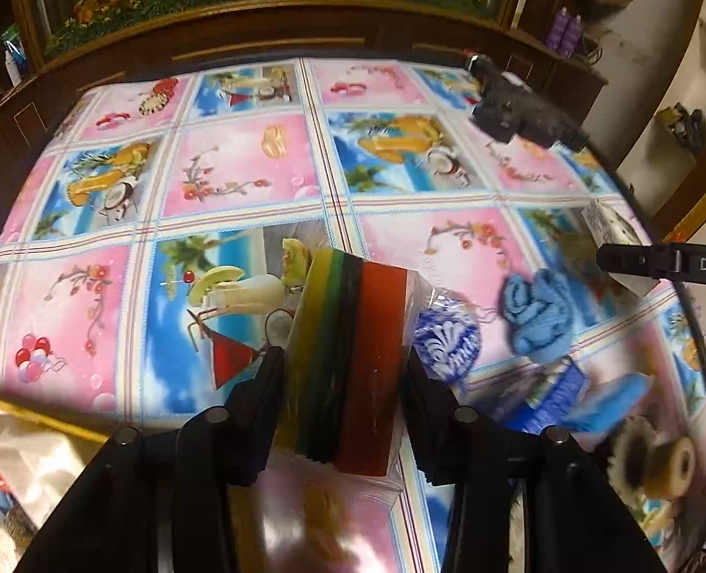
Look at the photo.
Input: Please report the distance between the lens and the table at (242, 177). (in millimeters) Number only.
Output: 229
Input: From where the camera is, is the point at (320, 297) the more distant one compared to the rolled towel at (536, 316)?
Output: No.
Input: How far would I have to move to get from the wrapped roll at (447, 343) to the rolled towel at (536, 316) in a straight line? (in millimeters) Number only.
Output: 73
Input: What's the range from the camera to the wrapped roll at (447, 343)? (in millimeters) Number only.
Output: 153
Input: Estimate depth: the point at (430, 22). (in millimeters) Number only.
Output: 787
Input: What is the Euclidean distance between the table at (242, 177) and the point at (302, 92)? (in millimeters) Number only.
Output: 153
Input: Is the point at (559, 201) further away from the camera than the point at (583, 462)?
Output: Yes.
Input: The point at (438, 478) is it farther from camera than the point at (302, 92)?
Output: No.
